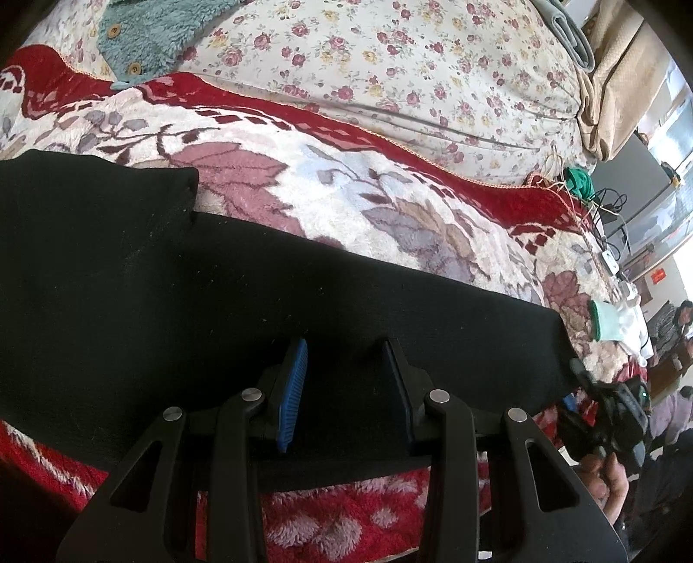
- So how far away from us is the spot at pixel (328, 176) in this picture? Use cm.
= 22.4
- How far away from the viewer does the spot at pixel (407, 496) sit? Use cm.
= 11.7
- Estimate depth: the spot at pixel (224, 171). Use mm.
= 169
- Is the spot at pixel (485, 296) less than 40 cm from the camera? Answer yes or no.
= yes
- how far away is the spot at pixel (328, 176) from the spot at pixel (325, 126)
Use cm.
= 14.1
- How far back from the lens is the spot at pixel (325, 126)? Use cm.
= 30.9
